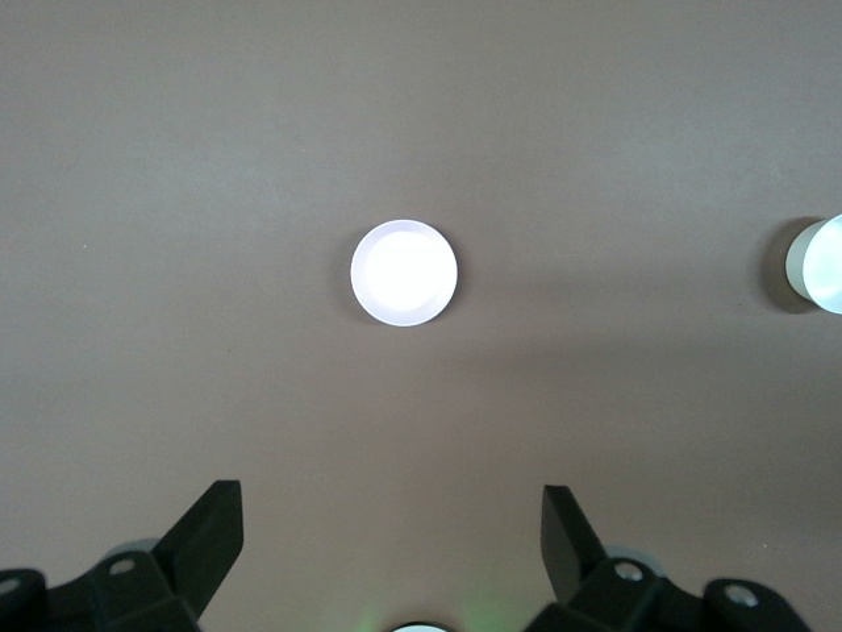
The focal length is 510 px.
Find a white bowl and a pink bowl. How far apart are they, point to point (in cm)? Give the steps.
White bowl: at (817, 263), depth ≈ 56.3 cm
Pink bowl: at (404, 274), depth ≈ 60.4 cm
Difference across the image ≈ 46.2 cm
Depth difference = 60.4 - 56.3 = 4.1 cm
Straight-line distance = √(difference across the image² + depth difference²) = √(46.2² + 4.1²) = 46.4 cm
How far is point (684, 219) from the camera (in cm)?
60.5
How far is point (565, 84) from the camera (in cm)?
57.6
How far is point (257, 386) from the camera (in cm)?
63.0
